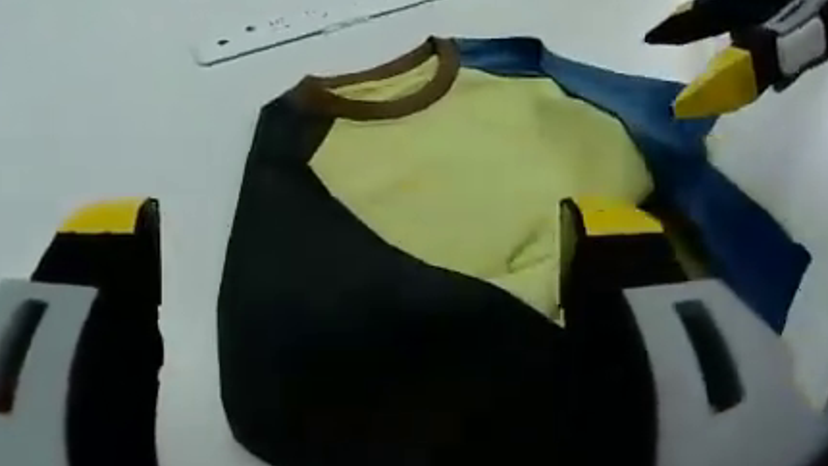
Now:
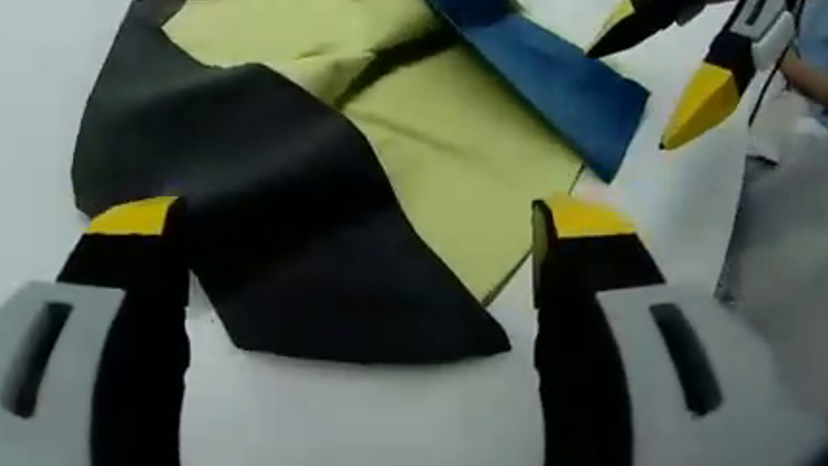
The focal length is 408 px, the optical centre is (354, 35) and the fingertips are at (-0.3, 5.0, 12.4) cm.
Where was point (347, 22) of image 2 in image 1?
[543, 175]
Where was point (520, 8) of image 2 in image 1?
[705, 150]
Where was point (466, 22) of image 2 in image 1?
[679, 189]
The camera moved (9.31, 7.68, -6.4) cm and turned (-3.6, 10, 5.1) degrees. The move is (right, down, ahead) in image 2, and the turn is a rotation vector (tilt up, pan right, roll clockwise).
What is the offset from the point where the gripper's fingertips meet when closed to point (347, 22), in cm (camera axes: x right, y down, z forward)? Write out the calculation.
In image 1: (543, 175)
Lens distortion: too large to triangulate
Depth ~ 31.1 cm
Right of the camera = (x - centre x) * depth / focal length = (347 - 354) * 31.1 / 408 = -0.5 cm
Down from the camera = (y - centre y) * depth / focal length = (22 - 35) * 31.1 / 408 = -1.0 cm
Offset = (right, down, depth) - fingertips = (-0.5, -1.0, 31.1) - (-0.3, 5.0, 12.4) = (-0.2, -6.0, 18.7) cm
Would the fingertips close on that exact spot? no
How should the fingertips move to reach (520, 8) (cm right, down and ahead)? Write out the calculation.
In image 1: (705, 150)
Lens distortion: too large to triangulate
Depth ~ 33.7 cm
Right of the camera ~ 14.6 cm
Down from the camera ~ -2.4 cm
Offset = (right, down, depth) - fingertips = (14.6, -2.4, 33.7) - (-0.3, 5.0, 12.4) = (14.9, -7.4, 21.3) cm
Would the fingertips close on that exact spot? no
